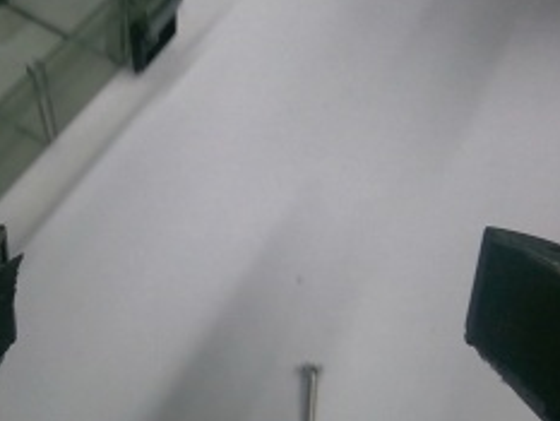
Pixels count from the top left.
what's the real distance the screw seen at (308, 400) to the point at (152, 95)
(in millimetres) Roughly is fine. 129 mm
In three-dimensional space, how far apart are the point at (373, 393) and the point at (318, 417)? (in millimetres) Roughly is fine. 20 mm
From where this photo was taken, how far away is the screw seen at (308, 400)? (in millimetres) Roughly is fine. 164 mm
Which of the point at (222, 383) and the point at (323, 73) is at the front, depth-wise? the point at (222, 383)
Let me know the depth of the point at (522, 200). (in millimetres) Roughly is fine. 225 mm
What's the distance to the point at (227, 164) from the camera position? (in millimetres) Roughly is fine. 199 mm
